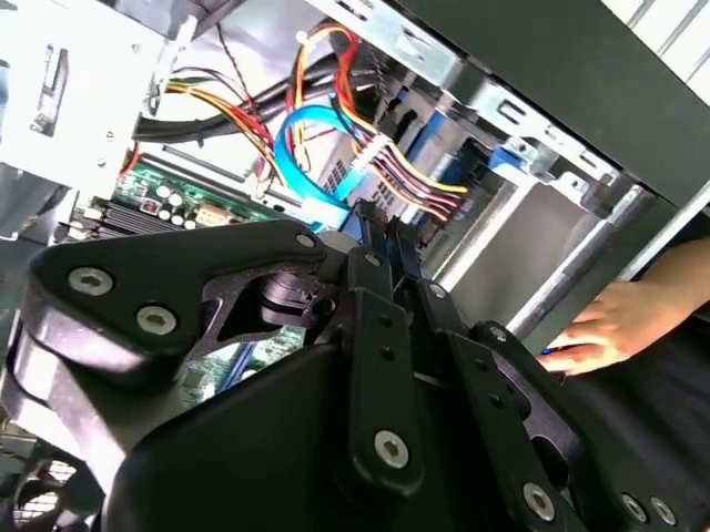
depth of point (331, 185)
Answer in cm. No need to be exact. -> 31
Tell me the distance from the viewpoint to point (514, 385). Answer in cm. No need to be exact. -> 11
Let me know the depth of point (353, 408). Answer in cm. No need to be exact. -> 7
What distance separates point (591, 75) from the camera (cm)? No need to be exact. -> 16
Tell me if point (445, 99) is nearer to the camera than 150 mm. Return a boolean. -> false
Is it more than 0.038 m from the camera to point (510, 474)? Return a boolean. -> true
